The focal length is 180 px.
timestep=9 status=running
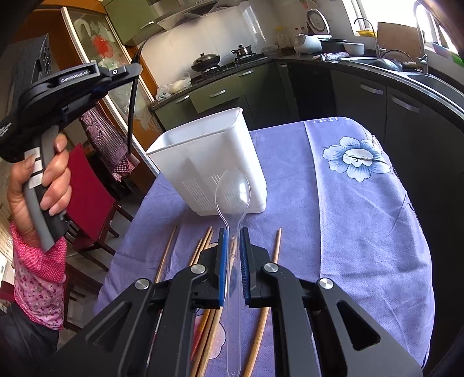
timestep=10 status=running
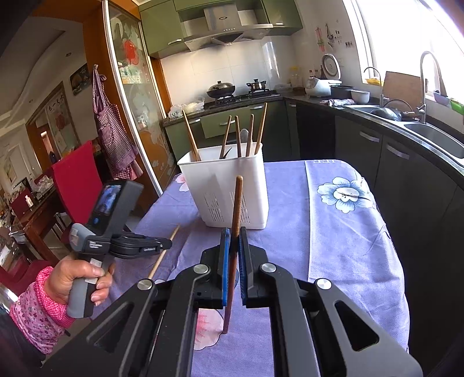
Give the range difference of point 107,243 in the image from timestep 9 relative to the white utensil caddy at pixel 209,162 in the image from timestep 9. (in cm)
The distance from the camera to point 107,243 in the image from timestep 9 exceeds that to the white utensil caddy at pixel 209,162 in the image from timestep 9 by 135.5 cm.
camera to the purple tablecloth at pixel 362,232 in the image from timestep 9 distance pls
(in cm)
The photo places the purple tablecloth at pixel 362,232 in the image from timestep 9 at a depth of 19.1 cm.
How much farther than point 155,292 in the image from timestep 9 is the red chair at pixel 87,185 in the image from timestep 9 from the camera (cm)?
The camera's distance to the red chair at pixel 87,185 in the image from timestep 9 is greater than its distance to point 155,292 in the image from timestep 9 by 90.1 cm.
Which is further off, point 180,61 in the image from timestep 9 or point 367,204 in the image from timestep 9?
Given point 180,61 in the image from timestep 9 and point 367,204 in the image from timestep 9, the farther one from the lens is point 180,61 in the image from timestep 9.
